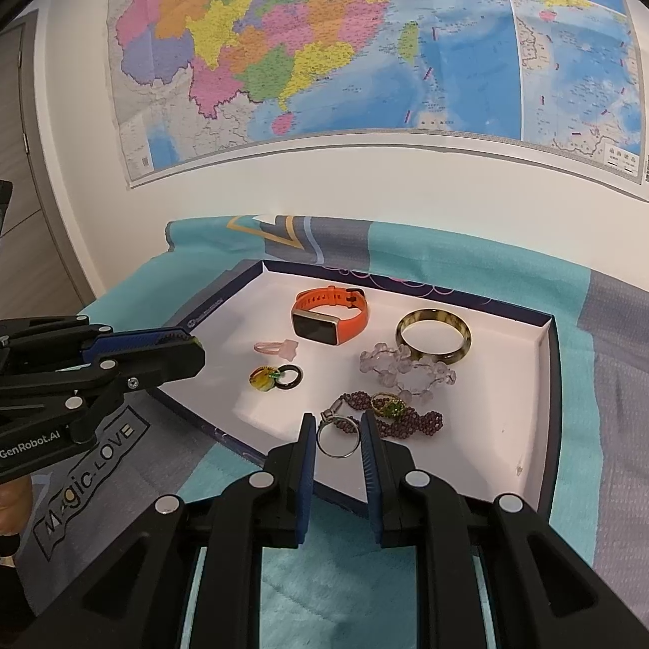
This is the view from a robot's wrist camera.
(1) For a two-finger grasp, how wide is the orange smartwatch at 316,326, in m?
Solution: 0.063 metres wide.
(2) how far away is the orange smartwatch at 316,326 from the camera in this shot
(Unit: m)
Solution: Around 0.245 metres.
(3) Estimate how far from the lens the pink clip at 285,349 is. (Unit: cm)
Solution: It's about 24.5 centimetres away.
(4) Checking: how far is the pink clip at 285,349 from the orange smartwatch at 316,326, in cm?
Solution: roughly 3.1 centimetres
